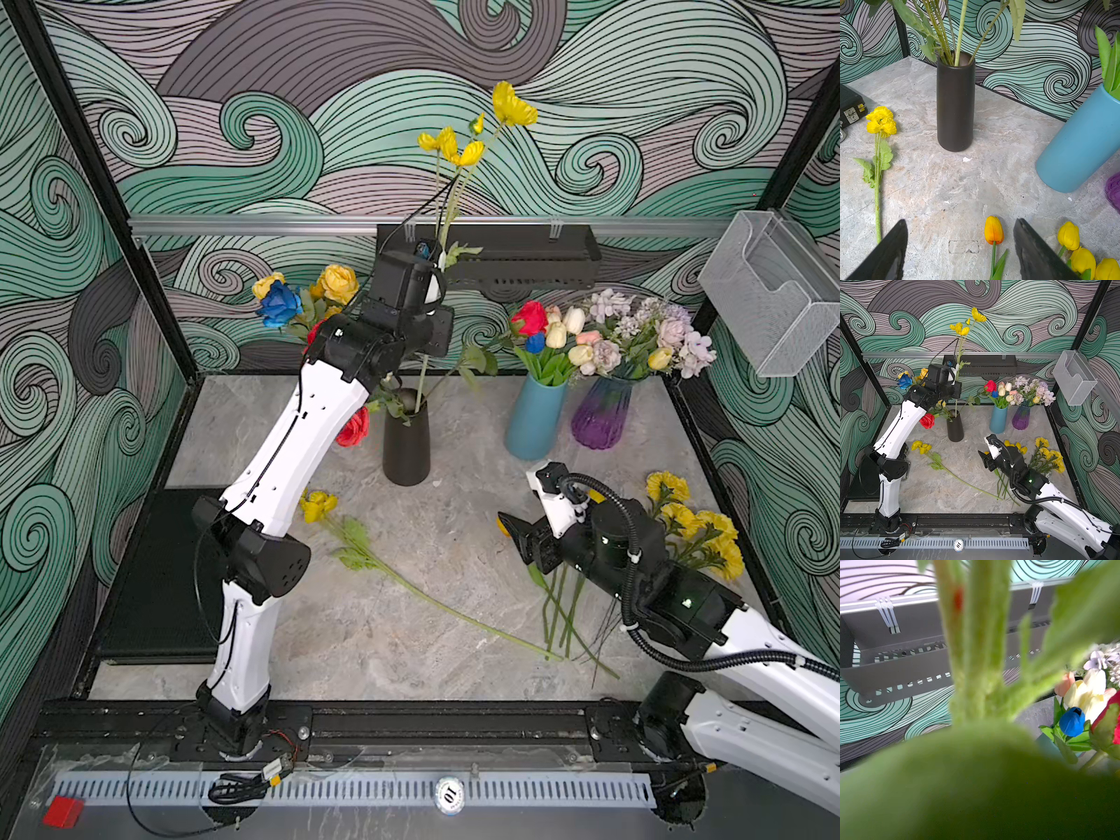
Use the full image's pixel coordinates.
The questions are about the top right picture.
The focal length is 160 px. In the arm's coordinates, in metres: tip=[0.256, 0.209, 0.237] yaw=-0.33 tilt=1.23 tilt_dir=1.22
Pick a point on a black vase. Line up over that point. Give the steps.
Black vase: pixel (955, 109)
Spot straight below the gripper: (949, 274)
Error right in the picture ~ -0.002 m
Error up in the picture ~ 0.246 m
Picture right, in the arm's axes = (cos(yaw), sin(yaw)) = (cos(-0.33), sin(-0.33)) = (0.946, -0.324)
Picture up, in the arm's axes = (-sin(yaw), cos(yaw)) = (0.324, 0.946)
Move = error right * picture right + error up * picture up = -0.002 * (0.946, -0.324) + 0.246 * (0.324, 0.946) = (0.078, 0.233) m
Goal = tip + move = (0.256, 0.209) + (0.078, 0.233) = (0.334, 0.442) m
Length of the move = sqrt(0.078**2 + 0.233**2) = 0.246 m
Lined up to begin with (within 0.02 m)? 0.246 >= 0.02, so no
